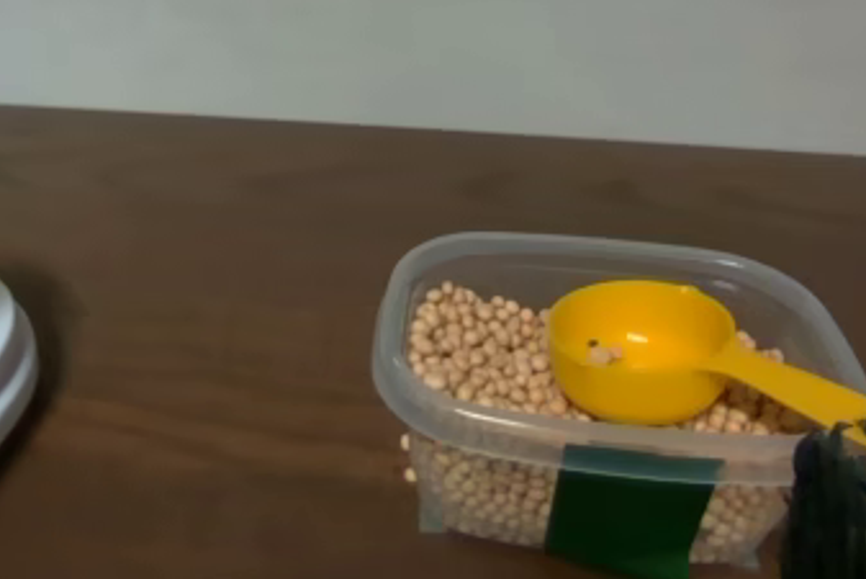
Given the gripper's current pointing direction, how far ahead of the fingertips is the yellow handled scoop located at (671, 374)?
~16.6 centimetres.

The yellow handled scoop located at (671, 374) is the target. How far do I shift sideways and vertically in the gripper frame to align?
Right 10.7 centimetres and down 8.7 centimetres.

